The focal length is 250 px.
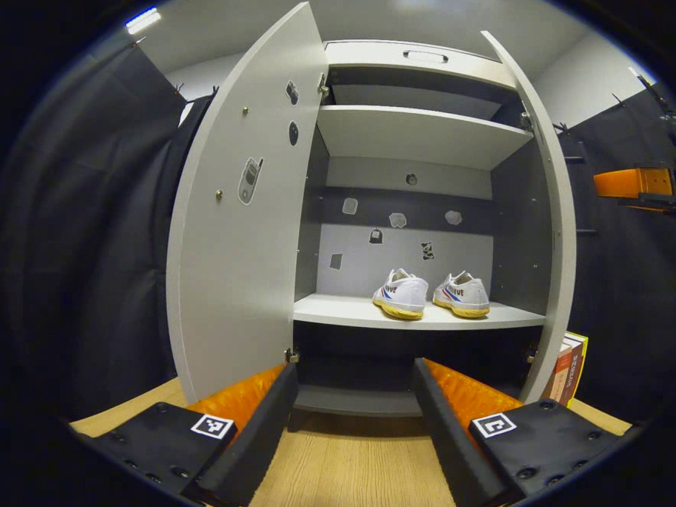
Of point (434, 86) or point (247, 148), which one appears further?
point (434, 86)

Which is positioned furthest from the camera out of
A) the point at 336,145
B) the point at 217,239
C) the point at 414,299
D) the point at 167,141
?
the point at 167,141

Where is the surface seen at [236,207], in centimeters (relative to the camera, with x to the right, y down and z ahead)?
(-9.5, -4.8, 21.2)

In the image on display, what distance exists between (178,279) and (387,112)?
500 mm

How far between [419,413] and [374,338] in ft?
0.961

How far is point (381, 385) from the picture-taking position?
0.441 m

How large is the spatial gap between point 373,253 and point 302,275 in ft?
0.738

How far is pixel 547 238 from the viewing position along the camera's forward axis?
0.351 meters

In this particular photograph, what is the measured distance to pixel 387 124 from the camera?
475 millimetres

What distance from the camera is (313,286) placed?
0.643 meters

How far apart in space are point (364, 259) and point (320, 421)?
1.597ft

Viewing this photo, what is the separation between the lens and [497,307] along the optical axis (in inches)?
18.66

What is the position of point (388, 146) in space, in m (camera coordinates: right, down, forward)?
(0.131, -0.323, 0.586)

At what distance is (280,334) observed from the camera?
0.337 metres

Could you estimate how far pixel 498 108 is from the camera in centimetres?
46.3

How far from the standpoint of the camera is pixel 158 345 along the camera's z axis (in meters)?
0.722

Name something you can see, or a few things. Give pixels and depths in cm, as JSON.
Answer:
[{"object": "shoe cabinet", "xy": [417, 130], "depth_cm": 48.1}]

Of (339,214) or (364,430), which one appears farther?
(339,214)
